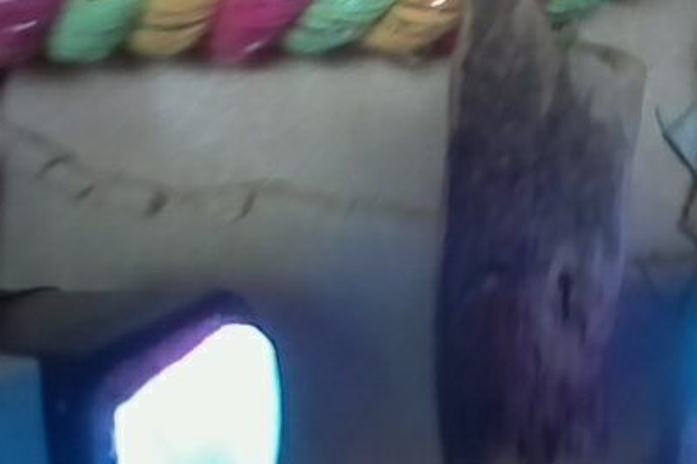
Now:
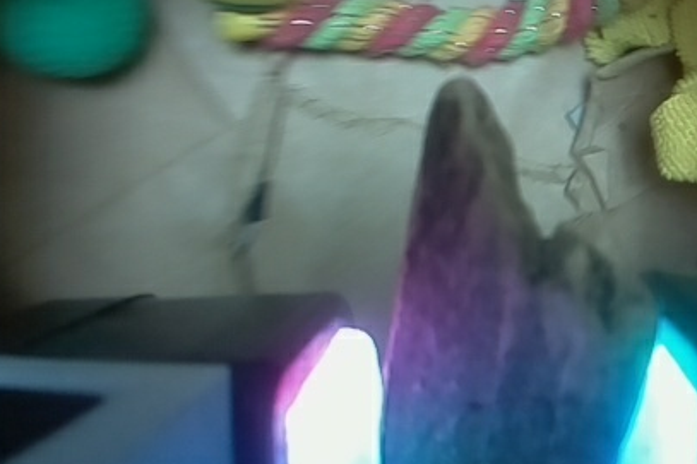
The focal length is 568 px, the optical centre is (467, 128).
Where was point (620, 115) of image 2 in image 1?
out of view
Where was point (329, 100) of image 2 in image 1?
[109, 155]
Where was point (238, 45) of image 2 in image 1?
out of view
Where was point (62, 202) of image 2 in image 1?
out of view
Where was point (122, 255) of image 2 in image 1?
out of view
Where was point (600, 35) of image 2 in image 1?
out of view
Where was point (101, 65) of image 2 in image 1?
out of view
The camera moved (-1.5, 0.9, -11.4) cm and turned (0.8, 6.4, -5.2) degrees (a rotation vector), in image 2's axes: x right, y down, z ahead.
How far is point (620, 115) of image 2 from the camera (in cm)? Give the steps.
In image 1: out of view, so can't triangulate
Depth ≈ 20.0 cm
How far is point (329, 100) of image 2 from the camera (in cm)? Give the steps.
In image 1: (109, 155)
Lens distortion: too large to triangulate
Depth ≈ 18.7 cm
